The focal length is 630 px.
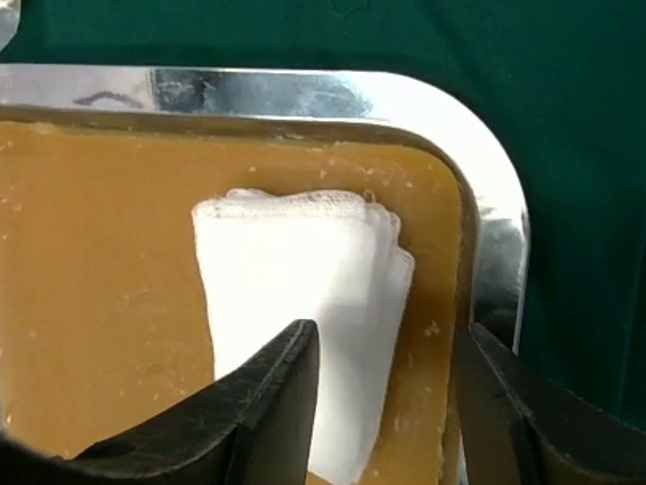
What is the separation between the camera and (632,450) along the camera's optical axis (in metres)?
0.068

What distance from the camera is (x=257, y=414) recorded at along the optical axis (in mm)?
91

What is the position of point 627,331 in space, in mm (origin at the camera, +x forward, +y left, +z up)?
(150, -76, -22)

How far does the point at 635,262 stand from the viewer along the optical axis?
5.74 inches

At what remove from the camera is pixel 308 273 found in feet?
0.518

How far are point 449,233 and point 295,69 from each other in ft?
0.195

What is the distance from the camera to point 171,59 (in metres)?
0.181

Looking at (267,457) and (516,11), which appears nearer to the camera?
(267,457)

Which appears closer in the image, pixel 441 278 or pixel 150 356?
pixel 441 278

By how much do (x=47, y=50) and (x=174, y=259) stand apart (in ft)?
0.241

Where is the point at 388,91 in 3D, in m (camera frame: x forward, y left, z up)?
(0.147, -0.015, 0.035)

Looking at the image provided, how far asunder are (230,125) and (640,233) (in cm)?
10.6

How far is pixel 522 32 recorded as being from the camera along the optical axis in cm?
14.5

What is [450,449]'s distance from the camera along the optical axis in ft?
0.558

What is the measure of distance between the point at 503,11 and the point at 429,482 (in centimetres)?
12.6

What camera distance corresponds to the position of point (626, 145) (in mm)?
142

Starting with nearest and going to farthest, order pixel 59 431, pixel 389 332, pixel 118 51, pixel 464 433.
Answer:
1. pixel 464 433
2. pixel 389 332
3. pixel 118 51
4. pixel 59 431

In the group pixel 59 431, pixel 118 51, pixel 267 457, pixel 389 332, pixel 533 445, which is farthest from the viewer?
pixel 59 431

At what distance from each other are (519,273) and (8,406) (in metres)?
0.180

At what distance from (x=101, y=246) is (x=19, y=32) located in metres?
0.068

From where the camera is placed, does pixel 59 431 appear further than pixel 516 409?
Yes

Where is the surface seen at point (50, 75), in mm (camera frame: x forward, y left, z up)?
(180, 74, 46)

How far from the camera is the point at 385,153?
0.517ft
